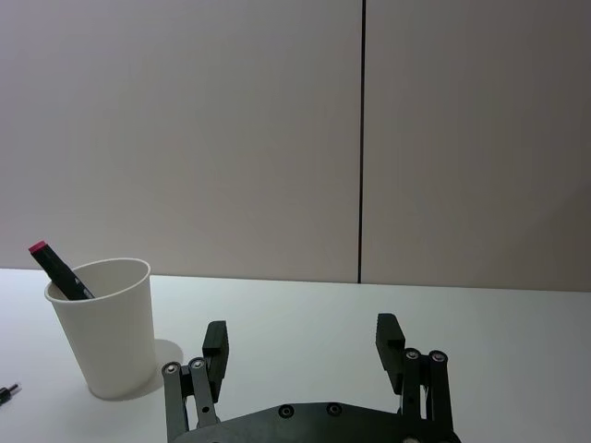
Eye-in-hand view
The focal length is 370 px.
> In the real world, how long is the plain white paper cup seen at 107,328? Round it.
approximately 13 cm
